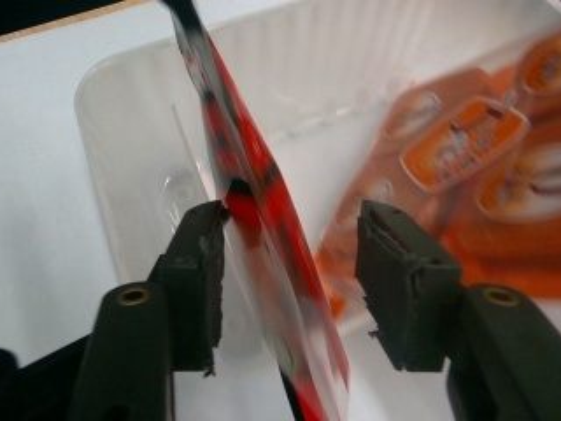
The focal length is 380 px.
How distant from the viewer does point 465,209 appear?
0.491ft

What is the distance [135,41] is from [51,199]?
0.150 meters

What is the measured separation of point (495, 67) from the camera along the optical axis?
0.201 m

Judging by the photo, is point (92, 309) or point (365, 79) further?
point (365, 79)

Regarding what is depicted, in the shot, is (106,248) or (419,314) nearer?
(419,314)

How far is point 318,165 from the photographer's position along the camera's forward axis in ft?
0.835

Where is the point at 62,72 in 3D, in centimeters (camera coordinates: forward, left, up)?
(28.5, 17.0, 10.7)

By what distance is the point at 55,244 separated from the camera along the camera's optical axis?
0.223 meters

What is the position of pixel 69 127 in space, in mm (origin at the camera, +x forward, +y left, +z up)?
(262, 151, 59)

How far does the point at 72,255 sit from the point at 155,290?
181mm

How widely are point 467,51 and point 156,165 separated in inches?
8.26

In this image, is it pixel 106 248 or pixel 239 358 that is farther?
pixel 106 248

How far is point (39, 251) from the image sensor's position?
220 mm

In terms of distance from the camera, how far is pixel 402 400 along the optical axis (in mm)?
192

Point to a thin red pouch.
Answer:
(256, 218)

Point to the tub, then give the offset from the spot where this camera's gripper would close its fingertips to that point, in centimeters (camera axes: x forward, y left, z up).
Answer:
(132, 158), offset (9.6, 8.5, 3.8)

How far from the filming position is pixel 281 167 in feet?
0.826

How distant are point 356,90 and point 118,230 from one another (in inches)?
7.18

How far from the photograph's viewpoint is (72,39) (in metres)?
0.302
